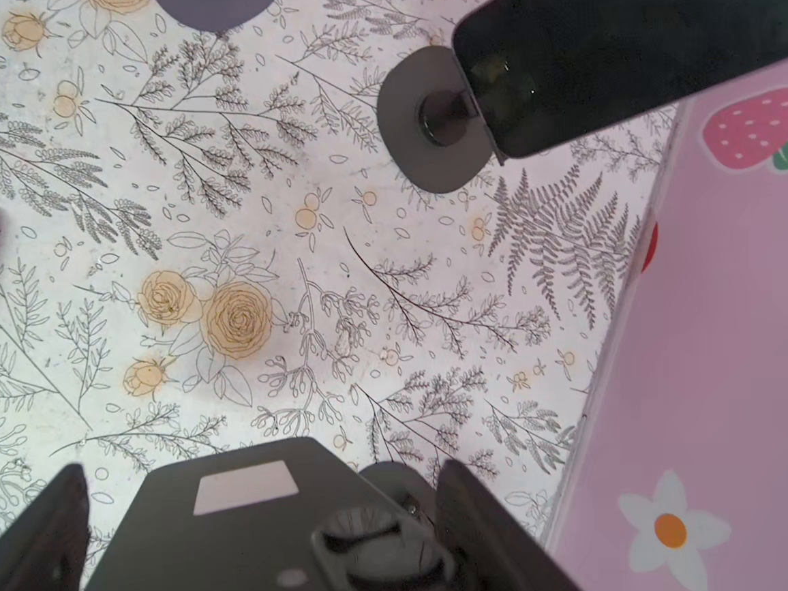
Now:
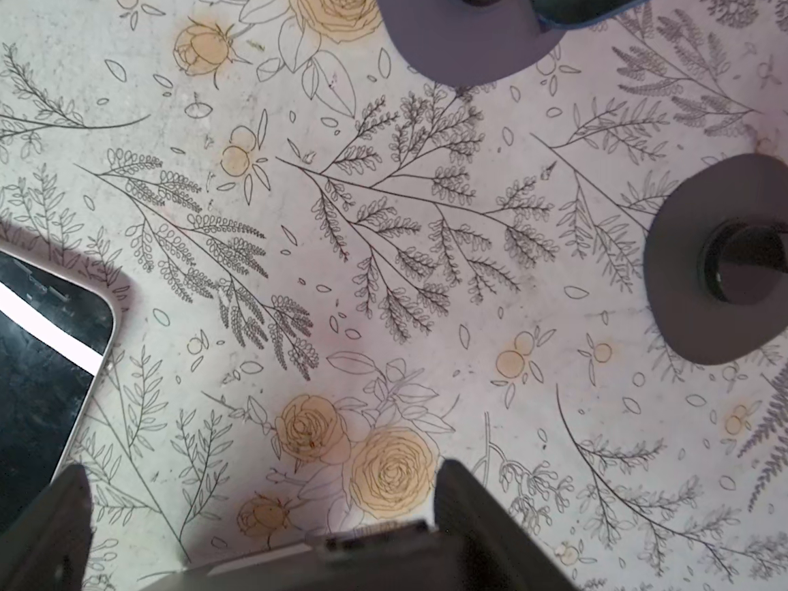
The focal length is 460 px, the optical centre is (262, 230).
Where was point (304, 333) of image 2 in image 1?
[145, 224]
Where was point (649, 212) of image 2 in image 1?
[372, 95]
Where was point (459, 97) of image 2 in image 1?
[219, 38]
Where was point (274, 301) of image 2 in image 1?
[116, 204]
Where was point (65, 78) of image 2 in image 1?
out of view
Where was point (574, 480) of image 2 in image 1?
[377, 297]
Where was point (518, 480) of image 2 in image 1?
[336, 305]
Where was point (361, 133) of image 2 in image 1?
[155, 73]
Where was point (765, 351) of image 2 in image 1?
[481, 176]
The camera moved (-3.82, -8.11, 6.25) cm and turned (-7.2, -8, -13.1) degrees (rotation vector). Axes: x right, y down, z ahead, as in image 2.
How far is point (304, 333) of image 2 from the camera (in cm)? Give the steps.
In image 1: (145, 224)
Lens distortion: small
Without the rotation = (145, 224) rotated by (7.2, 8, 13.1) degrees = (221, 148)
Parallax in y = 148 - 333 = -185 px
Pixels from centre = 148 - 230 = -82 px
Depth = (focal length · move down - pixels from centre · move ahead) / parallax = (460 · (-8.11) - (-82) · 6.25) / (-185) = (-3730.6 - (-512.5)) / (-185) = -3218.1 / (-185) = 17.4 cm
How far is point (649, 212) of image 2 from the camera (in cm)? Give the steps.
In image 1: (372, 95)
Lens distortion: small, but non-square pixels can throw off triangulation
Depth ≈ 19.1 cm
